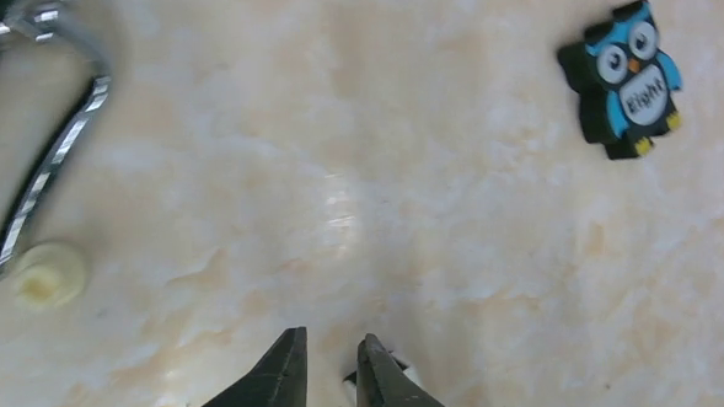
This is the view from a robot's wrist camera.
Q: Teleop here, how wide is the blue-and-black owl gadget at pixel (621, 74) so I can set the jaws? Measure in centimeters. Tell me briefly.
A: The real width of the blue-and-black owl gadget at pixel (621, 74) is roughly 5.3 centimeters.
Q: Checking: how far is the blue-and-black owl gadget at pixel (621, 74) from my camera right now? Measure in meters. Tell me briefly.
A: The z-distance from the camera to the blue-and-black owl gadget at pixel (621, 74) is 0.263 meters.
